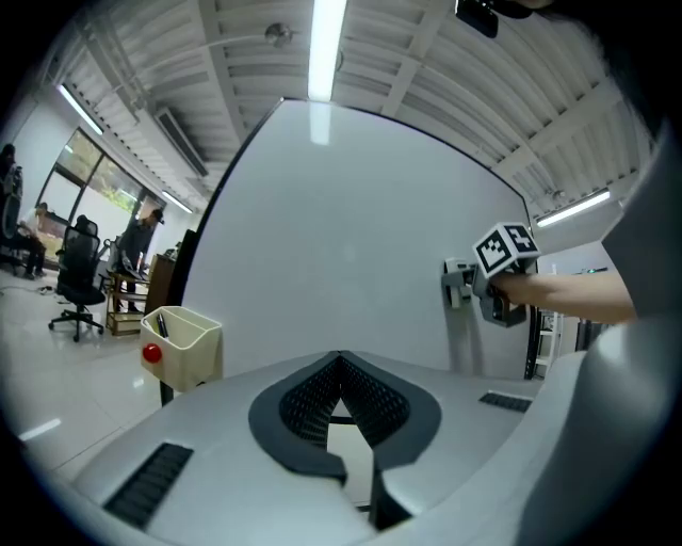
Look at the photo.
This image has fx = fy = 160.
Operator: Can you tell how far pixel (474,373) is from the camera?
Robot: 12.5 in.
Operator: is the whiteboard near (342,256) closer than 30 in to the camera
(Y/N)
Robot: Y.
Operator: Is pixel (348,335) out past 20 in from the camera? (Y/N)
Robot: N.
